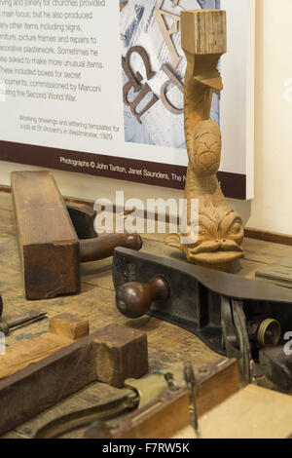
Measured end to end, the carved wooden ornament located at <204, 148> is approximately 0.29 m.
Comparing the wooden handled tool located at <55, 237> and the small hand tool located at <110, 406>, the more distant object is the wooden handled tool.
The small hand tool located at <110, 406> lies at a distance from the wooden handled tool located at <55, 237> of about 0.29 m.
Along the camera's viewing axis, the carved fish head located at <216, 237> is 1.24 m out.
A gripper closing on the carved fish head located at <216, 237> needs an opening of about 0.07 m.
